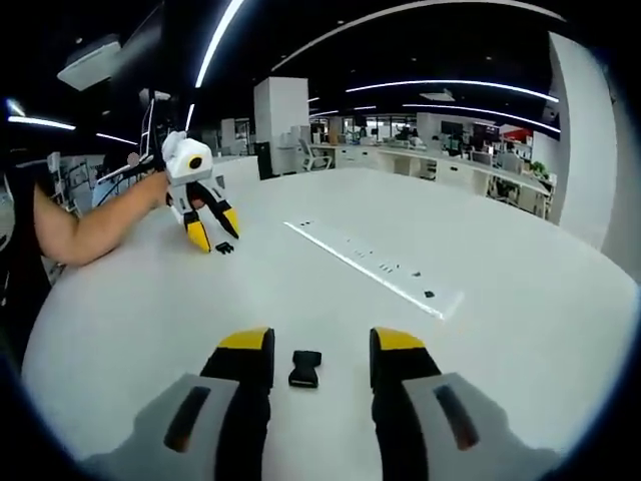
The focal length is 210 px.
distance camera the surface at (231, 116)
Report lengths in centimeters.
Looks like 459.5 cm.

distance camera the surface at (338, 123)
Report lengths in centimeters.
Looks like 470.2 cm.

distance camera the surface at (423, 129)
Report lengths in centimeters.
Looks like 429.3 cm.

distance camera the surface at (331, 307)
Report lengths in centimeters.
Looks like 18.5 cm.

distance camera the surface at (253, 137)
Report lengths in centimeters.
Looks like 486.9 cm.

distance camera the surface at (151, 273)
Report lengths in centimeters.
Looks like 23.4 cm.

